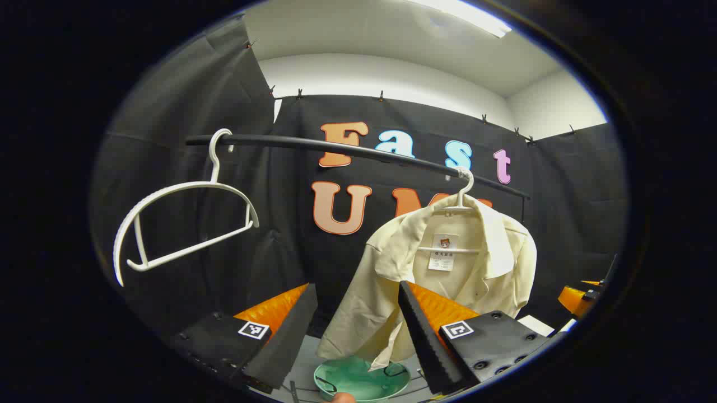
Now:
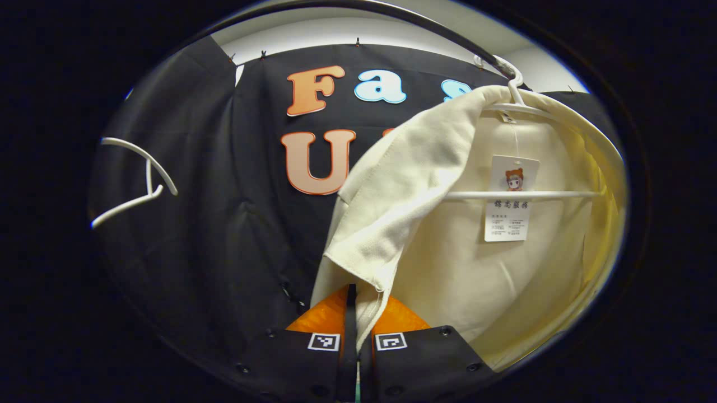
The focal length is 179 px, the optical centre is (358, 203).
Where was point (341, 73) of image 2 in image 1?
[366, 130]
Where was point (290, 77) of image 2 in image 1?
[323, 127]
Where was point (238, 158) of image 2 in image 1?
[272, 192]
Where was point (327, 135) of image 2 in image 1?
[349, 188]
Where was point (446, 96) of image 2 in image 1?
[447, 158]
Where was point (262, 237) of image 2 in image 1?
[282, 260]
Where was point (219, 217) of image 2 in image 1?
[251, 239]
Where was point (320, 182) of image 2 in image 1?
[339, 225]
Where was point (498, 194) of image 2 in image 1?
[436, 249]
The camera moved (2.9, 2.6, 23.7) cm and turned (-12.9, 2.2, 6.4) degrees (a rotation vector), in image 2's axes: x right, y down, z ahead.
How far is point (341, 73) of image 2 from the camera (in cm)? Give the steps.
In image 1: (366, 130)
Lens distortion: too large to triangulate
Depth by eye ≈ 73.0 cm
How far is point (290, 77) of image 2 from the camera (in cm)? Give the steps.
In image 1: (323, 127)
Lens distortion: too large to triangulate
Depth by eye ≈ 73.7 cm
